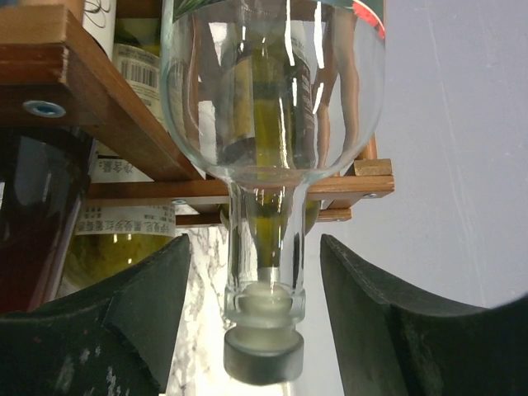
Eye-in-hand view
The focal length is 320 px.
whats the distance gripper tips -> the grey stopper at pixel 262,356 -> Something like 4.9 cm.
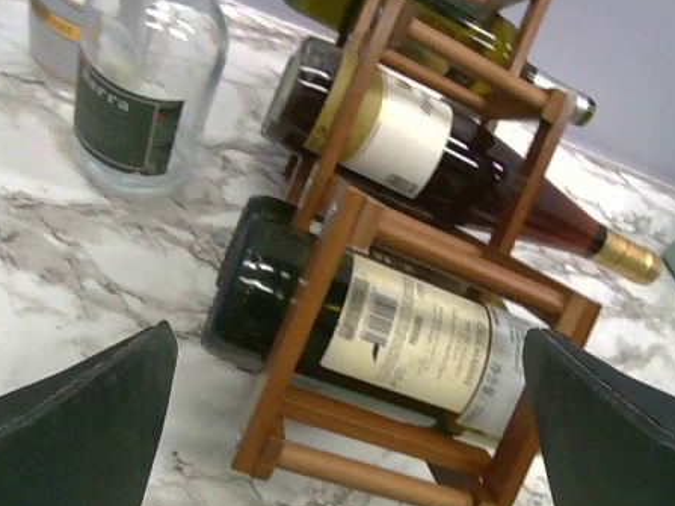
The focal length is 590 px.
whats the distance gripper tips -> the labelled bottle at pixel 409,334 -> Something like 13.6 cm.
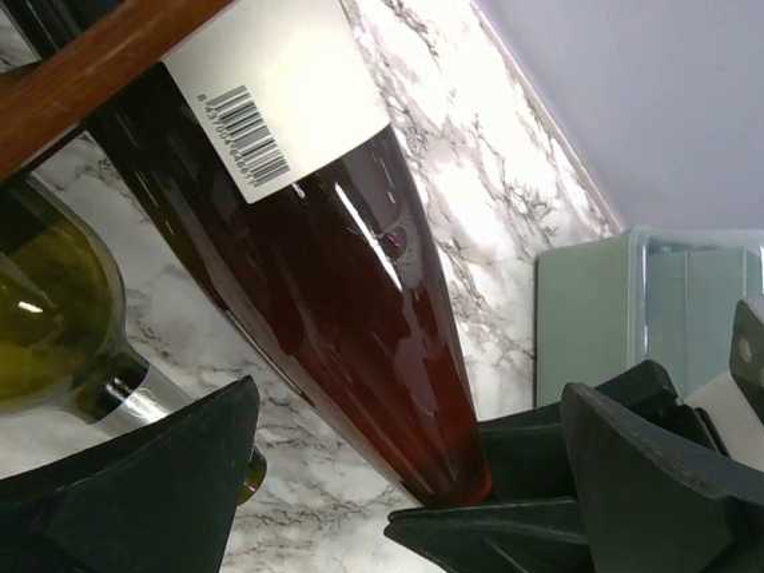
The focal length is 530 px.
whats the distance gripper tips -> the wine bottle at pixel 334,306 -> Something like 3.2 cm.
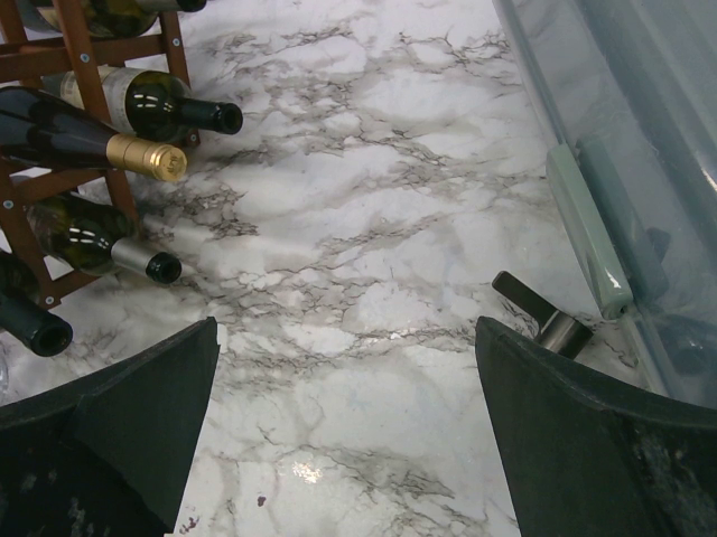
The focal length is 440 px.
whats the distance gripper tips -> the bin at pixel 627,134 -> Something like 14.0 cm.
